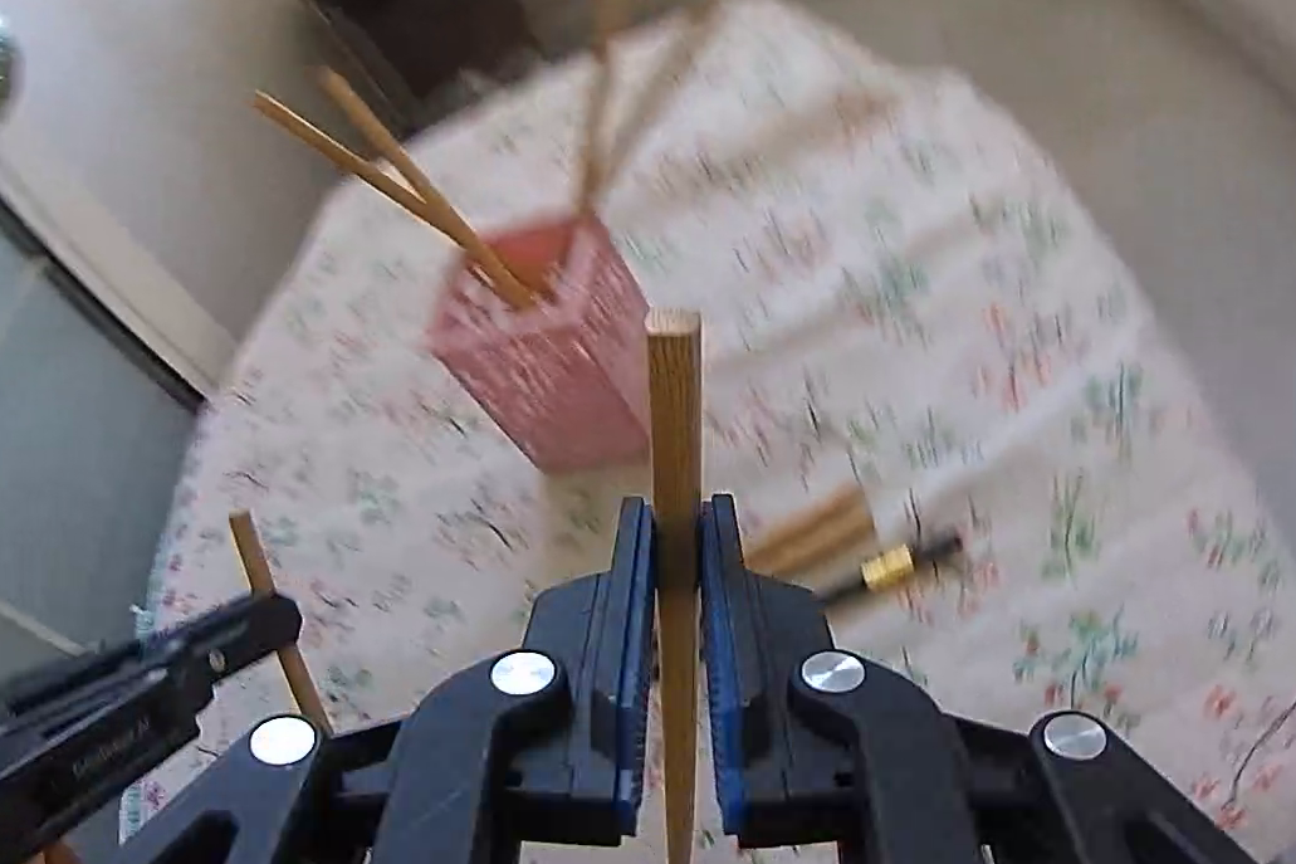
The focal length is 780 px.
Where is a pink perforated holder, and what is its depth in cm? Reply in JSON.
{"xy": [554, 372], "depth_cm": 32.0}
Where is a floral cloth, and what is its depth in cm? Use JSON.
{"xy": [904, 288], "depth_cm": 37.2}
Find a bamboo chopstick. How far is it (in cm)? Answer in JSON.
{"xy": [680, 708], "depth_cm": 12.6}
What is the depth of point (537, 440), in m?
0.361
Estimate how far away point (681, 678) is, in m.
0.124
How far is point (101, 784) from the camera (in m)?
0.111
